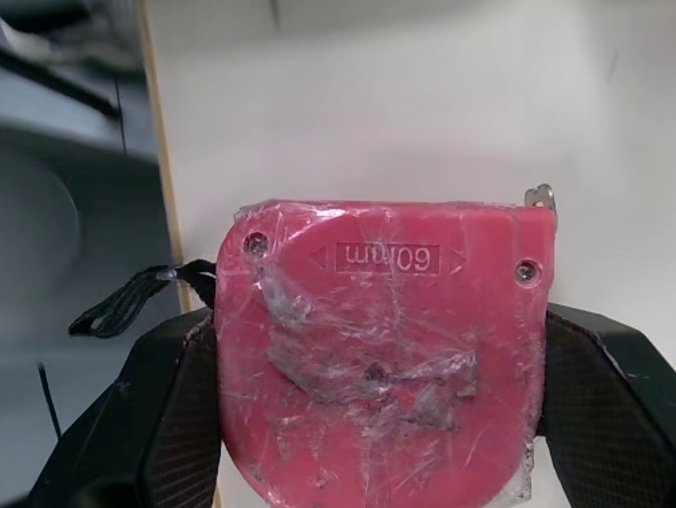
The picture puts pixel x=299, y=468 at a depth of 8.4 cm.
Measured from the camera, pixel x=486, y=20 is 11.1 cm away.
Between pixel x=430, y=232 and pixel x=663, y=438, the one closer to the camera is pixel x=663, y=438.
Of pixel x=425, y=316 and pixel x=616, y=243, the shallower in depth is pixel x=425, y=316.
